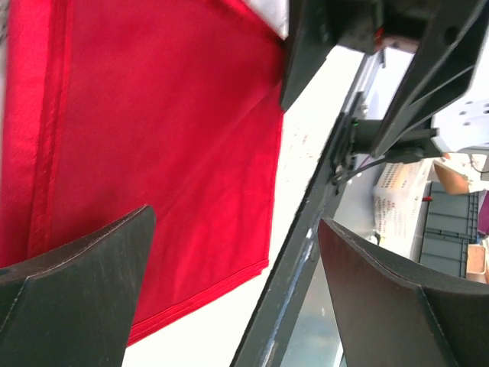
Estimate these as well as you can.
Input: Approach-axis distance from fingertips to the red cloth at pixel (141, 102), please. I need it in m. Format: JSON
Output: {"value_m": 0.060}
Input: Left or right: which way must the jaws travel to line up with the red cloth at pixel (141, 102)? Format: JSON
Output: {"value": "left"}
